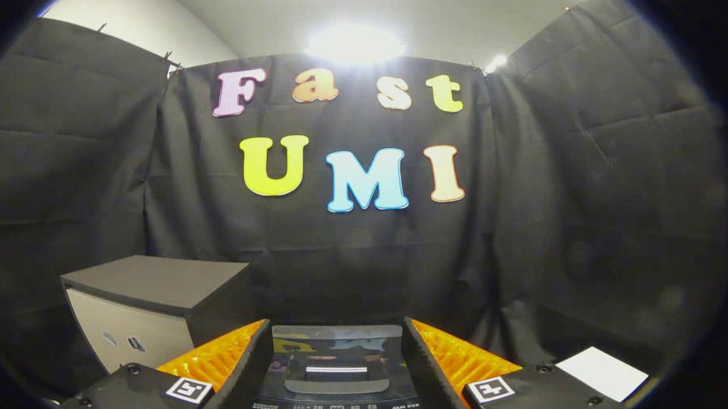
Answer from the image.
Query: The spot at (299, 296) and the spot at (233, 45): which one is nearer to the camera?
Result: the spot at (299, 296)
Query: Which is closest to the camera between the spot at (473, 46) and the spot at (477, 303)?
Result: the spot at (477, 303)
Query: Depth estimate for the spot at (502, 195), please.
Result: about 1116 mm
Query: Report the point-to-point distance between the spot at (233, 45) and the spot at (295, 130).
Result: about 2628 mm
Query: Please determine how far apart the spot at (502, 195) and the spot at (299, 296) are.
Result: about 1048 mm
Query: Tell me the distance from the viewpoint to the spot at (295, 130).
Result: about 1169 mm
